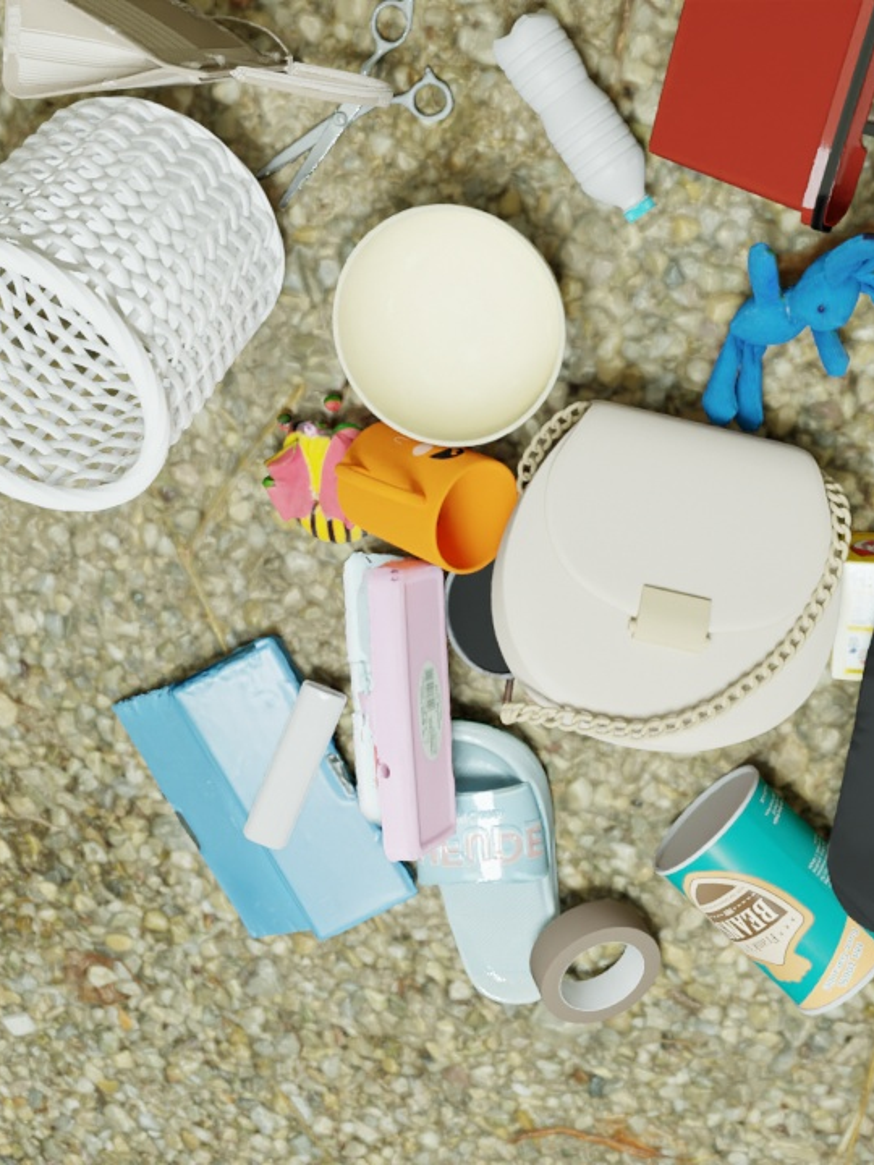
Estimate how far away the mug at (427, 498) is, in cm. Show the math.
Edge pixels: (337, 463), (506, 528)
Actual size ≈ 11.8 cm
Apparent size = √((506 - 337)² + (528 - 463)²) = 181 px
Focal length ≈ 1490 px
Distance = focal length · actual size / apparent size = 1490 · 11.8 / 181 = 97.1 cm
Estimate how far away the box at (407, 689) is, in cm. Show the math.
Edge pixels: (393, 559), (409, 862)
Actual size ≈ 21.0 cm
Apparent size = √((409 - 393)² + (862 - 559)²) = 303 px
Distance = focal length · actual size / apparent size = 1490 · 21.0 / 303 = 103.3 cm
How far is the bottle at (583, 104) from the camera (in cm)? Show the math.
Edge pixels: (514, 22), (643, 216)
Actual size ≈ 14.3 cm
Apparent size = √((643 - 514)² + (216 - 22)²) = 233 px
Distance = focal length · actual size / apparent size = 1490 · 14.3 / 233 = 91.4 cm
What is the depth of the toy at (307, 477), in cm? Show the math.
Edge pixels: (333, 392), (338, 543)
Actual size ≈ 10.6 cm
Apparent size = √((338 - 333)² + (543 - 392)²) = 151 px
Distance = focal length · actual size / apparent size = 1490 · 10.6 / 151 = 104.6 cm
